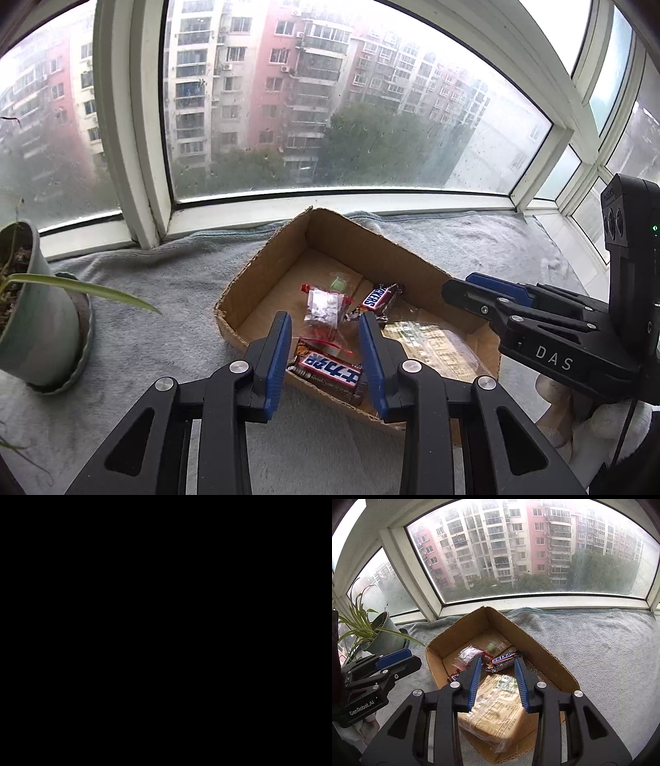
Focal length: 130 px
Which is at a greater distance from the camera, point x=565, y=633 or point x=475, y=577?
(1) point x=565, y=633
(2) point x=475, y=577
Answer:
2
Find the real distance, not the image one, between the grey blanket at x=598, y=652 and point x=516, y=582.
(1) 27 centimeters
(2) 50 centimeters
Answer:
1
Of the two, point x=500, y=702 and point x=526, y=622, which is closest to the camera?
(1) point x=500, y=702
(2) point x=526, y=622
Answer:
1
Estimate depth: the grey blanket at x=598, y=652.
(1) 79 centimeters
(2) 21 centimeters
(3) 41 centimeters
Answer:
2
